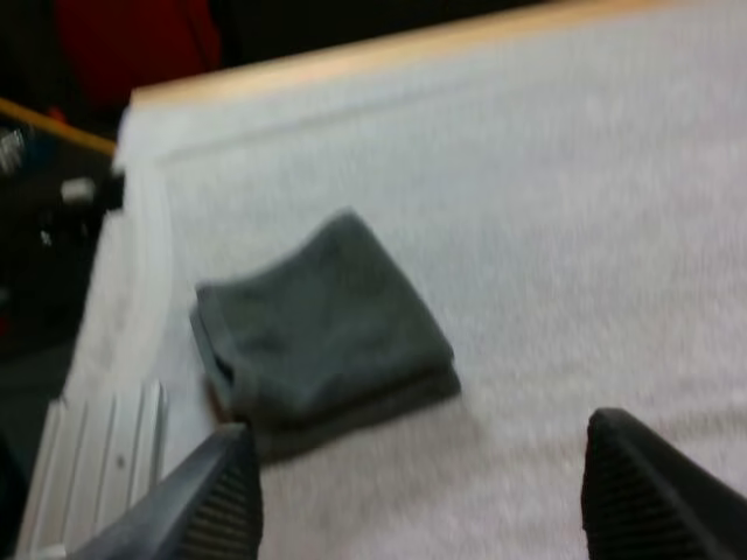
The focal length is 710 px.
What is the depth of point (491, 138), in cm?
64.8
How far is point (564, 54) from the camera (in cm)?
72.4
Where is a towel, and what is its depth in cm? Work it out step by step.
Location: (321, 333)
Edge pixels: (215, 396), (417, 294)
Apparent size = sqrt((417 - 215)^2 + (396 - 294)^2) = 226 px
Actual size: about 14.5 cm
Distance from the camera = focal length * actual size / apparent size = 710 * 14.5 / 226 = 45.6 cm
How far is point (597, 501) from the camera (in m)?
0.101
